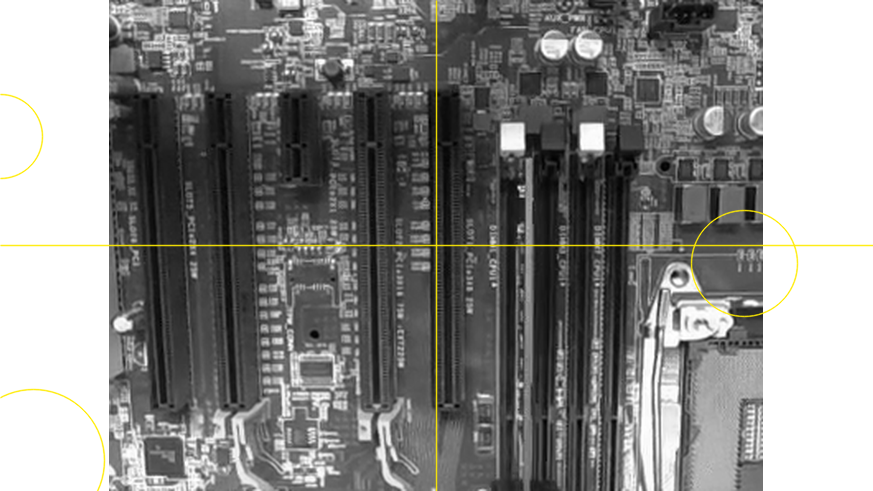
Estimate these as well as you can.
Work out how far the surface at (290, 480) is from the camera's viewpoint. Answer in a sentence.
The estimated depth of the surface at (290, 480) from the camera is 0.200 metres.
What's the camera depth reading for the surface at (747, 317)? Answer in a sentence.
From the viewpoint of this photo, the surface at (747, 317) is 0.186 metres away.
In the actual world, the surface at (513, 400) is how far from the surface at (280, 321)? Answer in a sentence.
The direct distance between the surface at (513, 400) and the surface at (280, 321) works out to 0.073 metres.
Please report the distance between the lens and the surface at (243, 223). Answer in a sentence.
Looking through the camera, the surface at (243, 223) is about 0.190 metres away.
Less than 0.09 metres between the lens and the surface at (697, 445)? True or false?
False.
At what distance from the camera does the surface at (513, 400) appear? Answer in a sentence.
Along the camera's viewing axis, the surface at (513, 400) is 0.192 metres out.
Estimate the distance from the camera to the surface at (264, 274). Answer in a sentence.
The surface at (264, 274) lies at roughly 0.194 metres from the camera.
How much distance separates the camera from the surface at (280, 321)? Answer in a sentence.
Measured from the camera, the surface at (280, 321) is 0.195 metres away.
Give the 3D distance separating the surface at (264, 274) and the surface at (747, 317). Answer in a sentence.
From the surface at (264, 274) to the surface at (747, 317) it is 0.143 metres.
